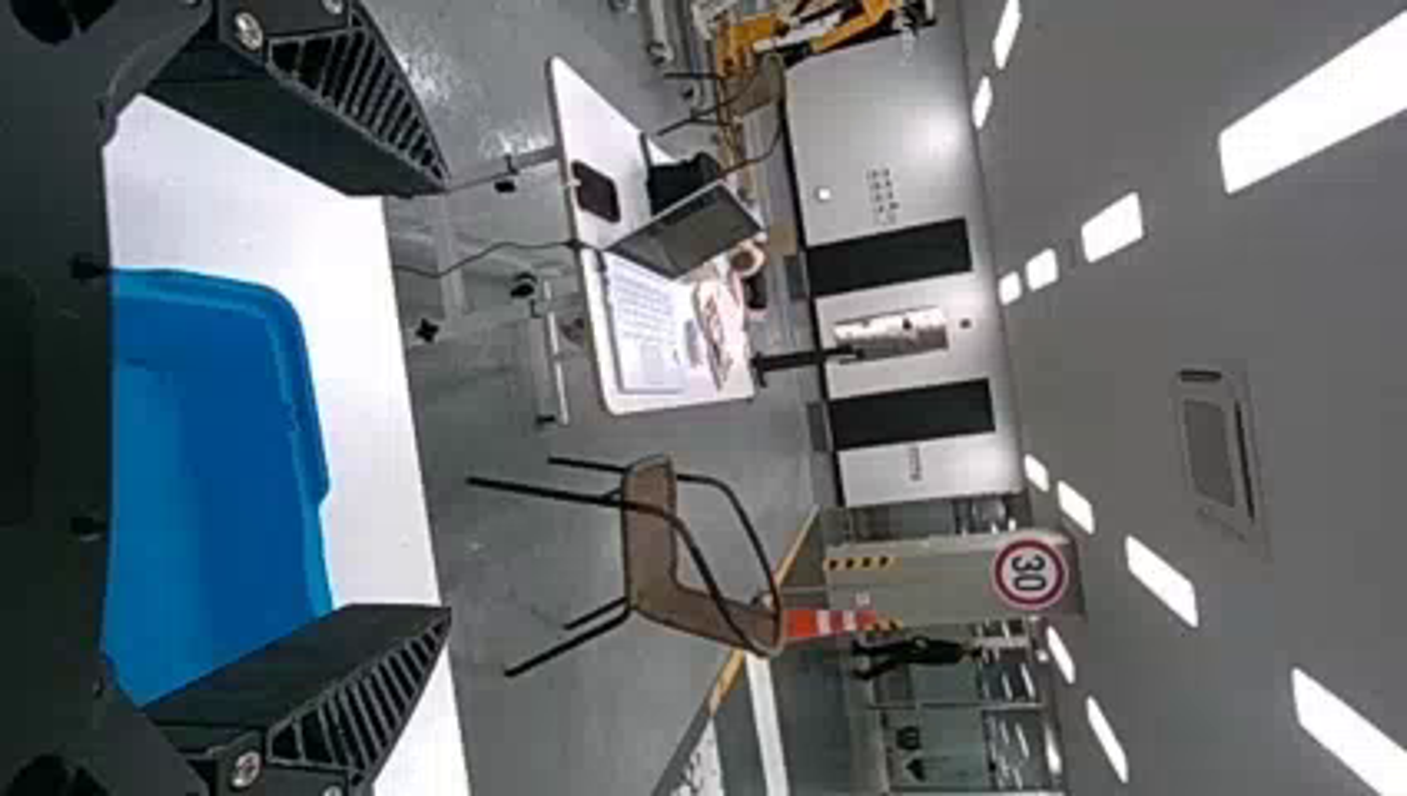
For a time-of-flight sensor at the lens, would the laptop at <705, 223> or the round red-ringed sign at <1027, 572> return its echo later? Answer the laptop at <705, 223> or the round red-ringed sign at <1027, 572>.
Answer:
The round red-ringed sign.
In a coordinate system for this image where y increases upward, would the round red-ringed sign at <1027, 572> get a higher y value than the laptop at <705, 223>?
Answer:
No.
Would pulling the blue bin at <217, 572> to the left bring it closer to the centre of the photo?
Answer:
No.
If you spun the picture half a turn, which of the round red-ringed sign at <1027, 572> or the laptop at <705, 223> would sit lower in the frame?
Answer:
The laptop.
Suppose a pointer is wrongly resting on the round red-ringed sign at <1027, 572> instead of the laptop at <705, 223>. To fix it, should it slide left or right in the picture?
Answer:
Left.
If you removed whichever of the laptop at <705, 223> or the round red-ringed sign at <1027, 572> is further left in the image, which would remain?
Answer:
The round red-ringed sign.
